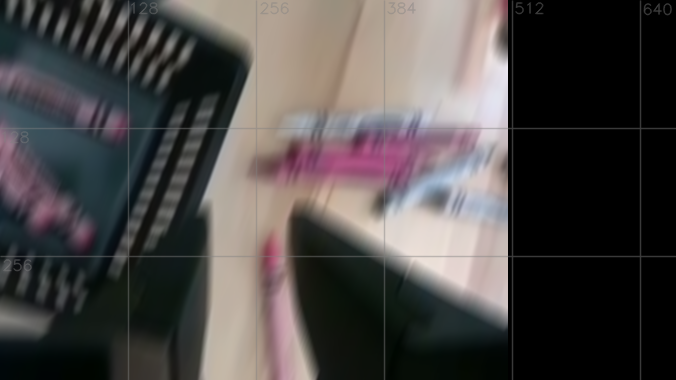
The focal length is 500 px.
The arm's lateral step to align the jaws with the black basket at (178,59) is two centimetres to the left.
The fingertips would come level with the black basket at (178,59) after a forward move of eleven centimetres.
